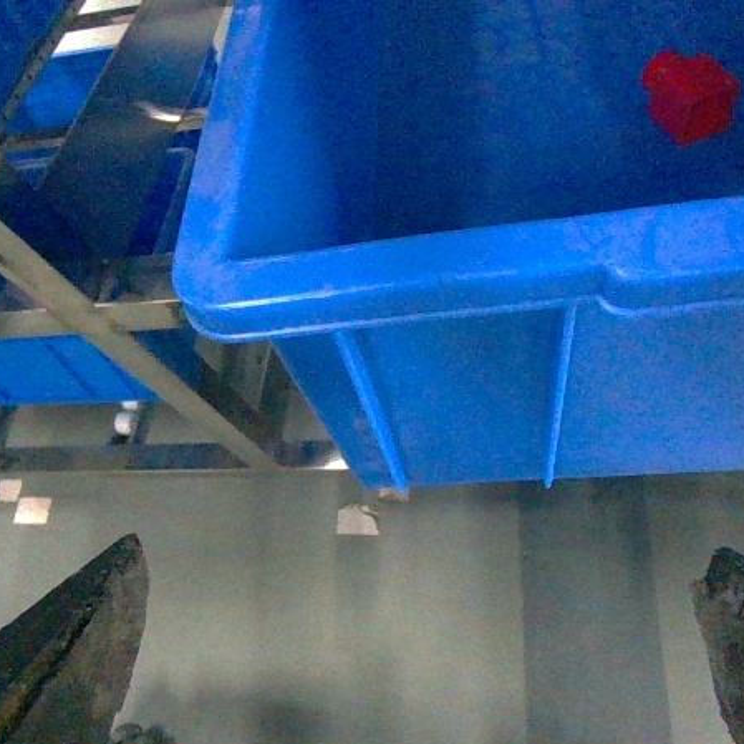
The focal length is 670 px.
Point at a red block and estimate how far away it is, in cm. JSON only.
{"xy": [686, 91], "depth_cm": 38.6}
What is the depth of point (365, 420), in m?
0.250
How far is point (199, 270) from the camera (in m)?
0.189
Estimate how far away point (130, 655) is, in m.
0.092
